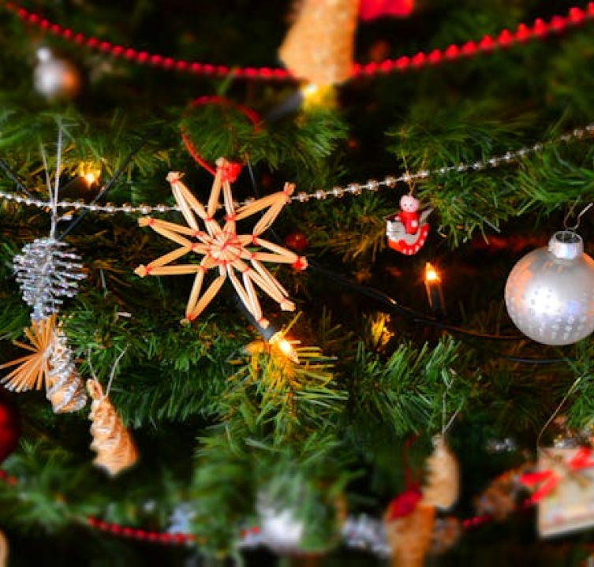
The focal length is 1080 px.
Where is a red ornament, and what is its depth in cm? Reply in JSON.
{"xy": [408, 226], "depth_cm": 63.7}
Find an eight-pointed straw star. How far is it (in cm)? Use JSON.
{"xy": [223, 244], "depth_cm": 62.9}
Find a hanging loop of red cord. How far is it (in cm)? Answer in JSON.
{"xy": [194, 151], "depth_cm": 60.9}
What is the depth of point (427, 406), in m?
0.694
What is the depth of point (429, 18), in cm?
56.9
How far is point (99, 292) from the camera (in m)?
0.680
